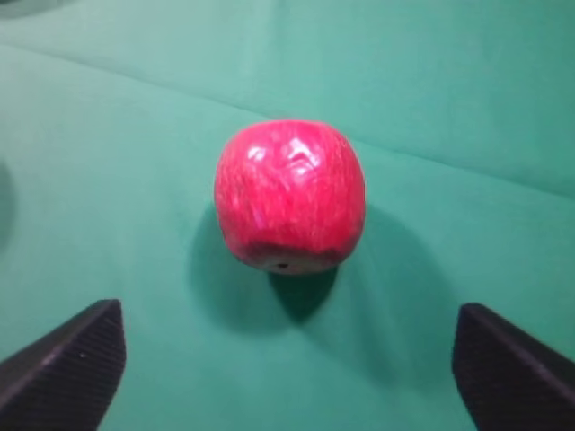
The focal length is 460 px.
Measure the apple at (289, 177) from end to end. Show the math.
Real size ≈ 7.6 cm
Opposite edges: (289, 119), (289, 274)
Size in the image = 274 − 119 = 155 px
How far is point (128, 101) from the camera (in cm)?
28.9
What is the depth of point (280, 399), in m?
0.249
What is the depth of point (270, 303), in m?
0.261
